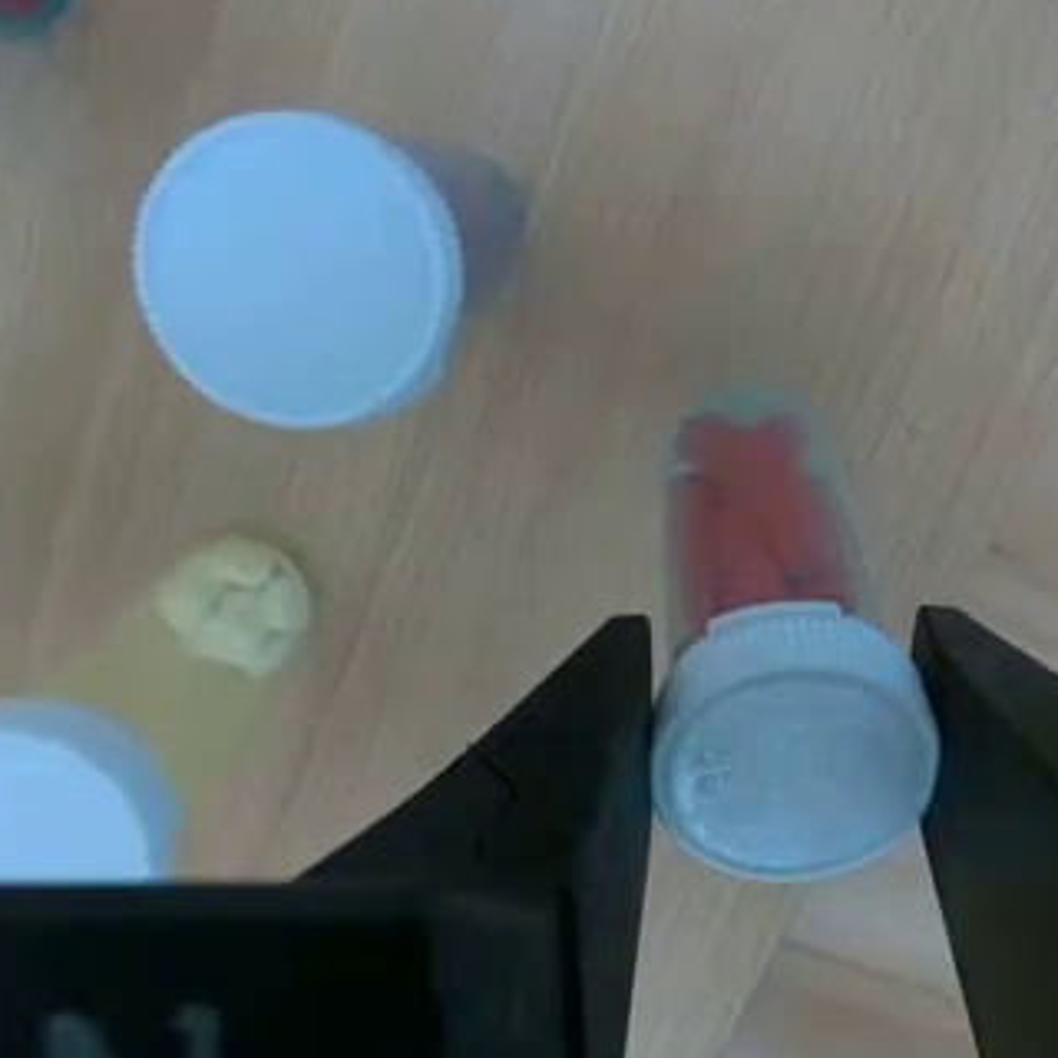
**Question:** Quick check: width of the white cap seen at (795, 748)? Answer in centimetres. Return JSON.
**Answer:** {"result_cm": 2.3}

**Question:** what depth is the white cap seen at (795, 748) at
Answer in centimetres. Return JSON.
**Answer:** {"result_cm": 8.9}

